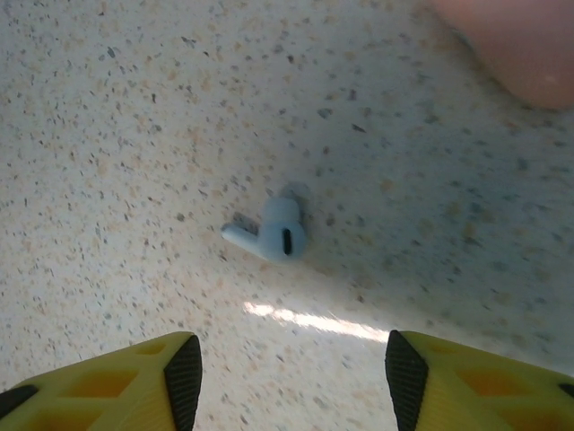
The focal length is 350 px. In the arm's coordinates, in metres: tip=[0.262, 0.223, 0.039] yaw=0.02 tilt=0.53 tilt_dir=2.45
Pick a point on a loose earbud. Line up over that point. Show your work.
Loose earbud: at (274, 231)
Where the gripper would land: (328, 310)
Gap right in the image ≈ -0.013 m
Gap up in the image ≈ 0.028 m
Image right, in the arm's axes = (cos(yaw), sin(yaw)) = (cos(0.02), sin(0.02)) = (1.000, 0.020)
Image up, in the arm's axes = (-sin(yaw), cos(yaw)) = (-0.020, 1.000)
Move = gap right × image right + gap up × image up = -0.013 × (1.000, 0.020) + 0.028 × (-0.020, 1.000) = (-0.014, 0.028) m
New position = tip + move = (0.262, 0.223) + (-0.014, 0.028) = (0.248, 0.251) m
Distance to move = √((-0.014)² + 0.028²) = 0.031 m
Already lined up (within 0.02 m)? 0.031 ≥ 0.02, so no
